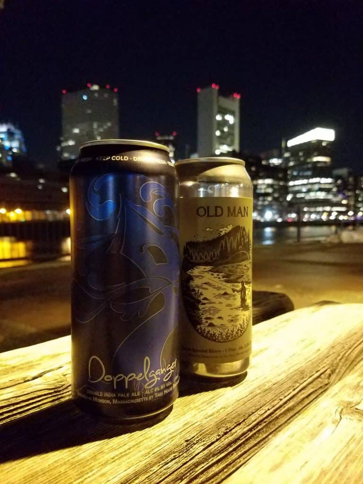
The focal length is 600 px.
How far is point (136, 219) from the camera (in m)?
0.35
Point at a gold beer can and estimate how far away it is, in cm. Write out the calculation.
Pixel: (216, 267)
Opposite edges: (214, 159), (218, 378)
Apparent span = sqrt((218 - 214)**2 + (378 - 159)**2) = 219 px
Actual span ~ 15.0 cm
Depth = focal length * actual span / apparent span = 600 * 15.0 / 219 = 41.1 cm
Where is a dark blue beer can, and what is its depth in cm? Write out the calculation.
Pixel: (124, 279)
Opposite edges: (124, 141), (125, 418)
Apparent span = sqrt((125 - 124)**2 + (418 - 141)**2) = 277 px
Actual span ~ 16.3 cm
Depth = focal length * actual span / apparent span = 600 * 16.3 / 277 = 35.3 cm
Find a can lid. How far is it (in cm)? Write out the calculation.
Pixel: (125, 142)
Opposite edges: (82, 143), (168, 148)
Apparent span = sqrt((168 - 82)**2 + (148 - 143)**2) = 86 px
Actual span ~ 5.2 cm
Depth = focal length * actual span / apparent span = 600 * 5.2 / 86 = 36.3 cm
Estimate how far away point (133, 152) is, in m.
0.35
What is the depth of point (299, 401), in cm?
40.2
